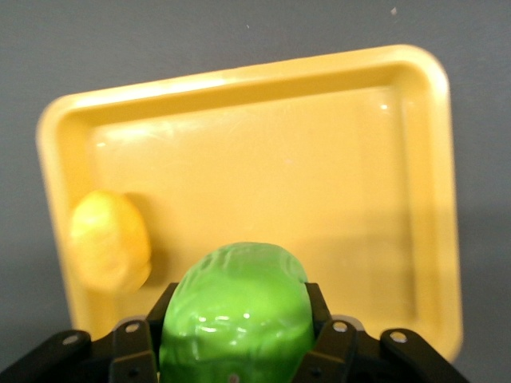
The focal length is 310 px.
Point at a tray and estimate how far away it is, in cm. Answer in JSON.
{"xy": [318, 155], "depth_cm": 27.2}
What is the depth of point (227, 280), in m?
0.123
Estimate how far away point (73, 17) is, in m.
0.278
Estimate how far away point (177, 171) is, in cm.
28.4
